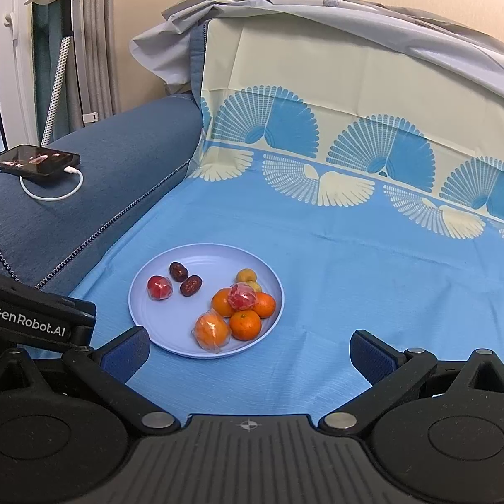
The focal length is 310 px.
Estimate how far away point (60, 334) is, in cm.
12.5
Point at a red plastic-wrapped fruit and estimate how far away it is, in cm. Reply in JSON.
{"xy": [159, 287], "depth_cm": 39.1}
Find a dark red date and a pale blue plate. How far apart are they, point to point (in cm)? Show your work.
Dark red date: pixel (191, 285), depth ≈ 41.0 cm
Pale blue plate: pixel (168, 321), depth ≈ 37.7 cm
Difference in the image plane ≈ 4.9 cm
Depth difference = 41.0 − 37.7 = 3.3 cm
Distance = √(difference in the image plane² + depth difference²) = √(4.9² + 3.3²) = 5.9 cm
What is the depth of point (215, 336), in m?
0.34
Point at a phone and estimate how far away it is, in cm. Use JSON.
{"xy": [32, 162], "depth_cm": 35.7}
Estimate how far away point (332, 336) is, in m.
0.37
